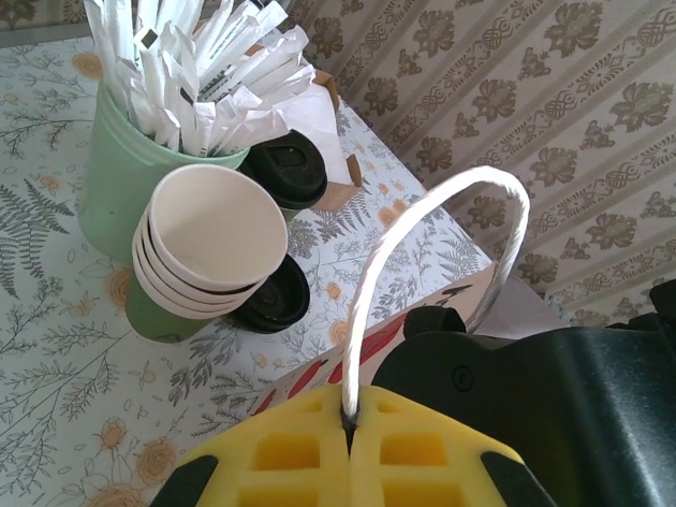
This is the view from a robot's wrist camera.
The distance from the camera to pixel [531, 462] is 84 mm.
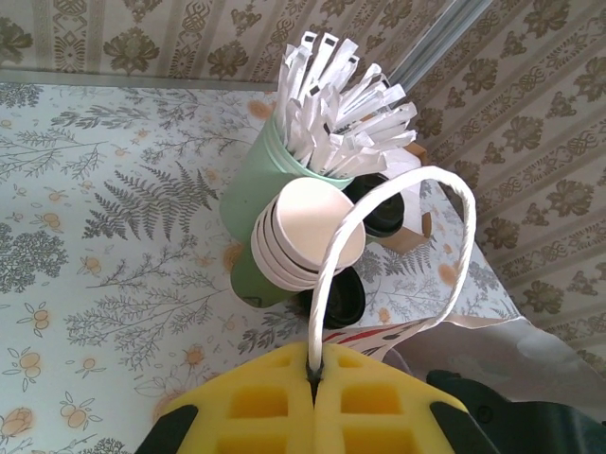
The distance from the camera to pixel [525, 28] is 639 mm.
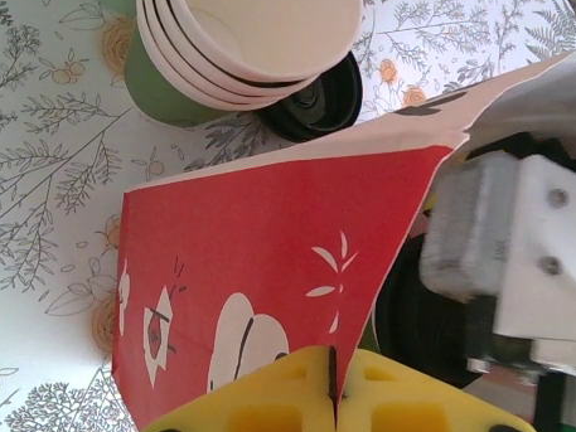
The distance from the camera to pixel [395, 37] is 431 mm.
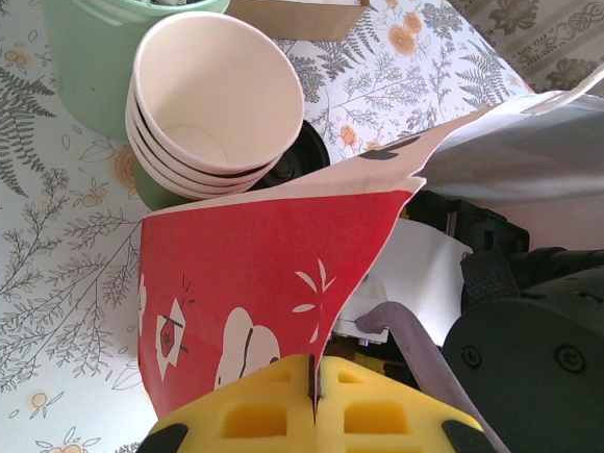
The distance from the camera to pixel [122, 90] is 265 mm.
